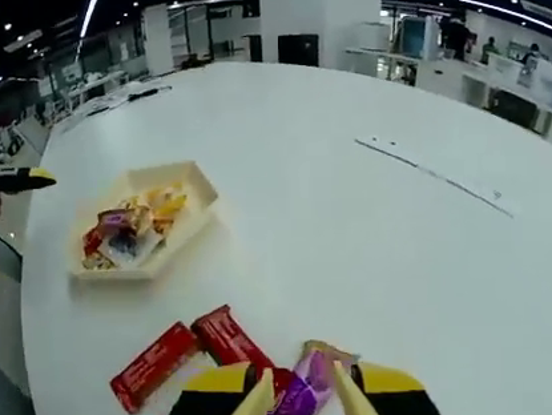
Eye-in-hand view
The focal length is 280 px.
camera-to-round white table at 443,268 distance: 0.234 metres
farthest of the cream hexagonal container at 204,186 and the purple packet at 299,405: The cream hexagonal container
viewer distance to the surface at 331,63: 2.663 metres
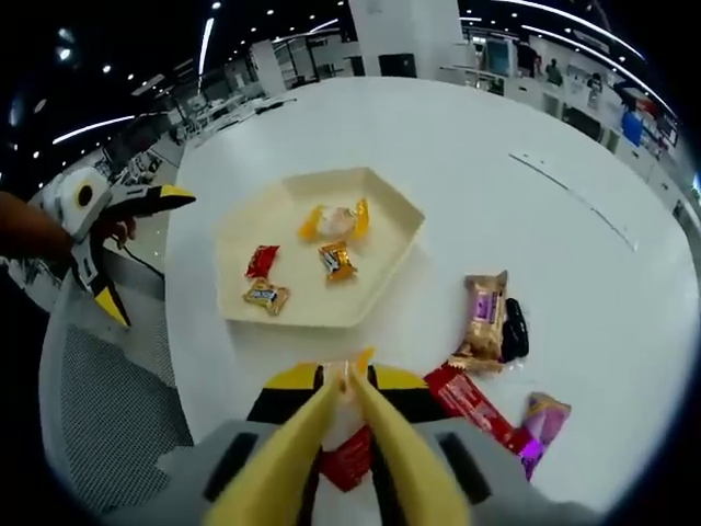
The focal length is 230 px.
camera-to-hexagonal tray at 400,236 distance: 0.216 metres
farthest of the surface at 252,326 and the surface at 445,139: The surface at 445,139
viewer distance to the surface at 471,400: 0.115 metres
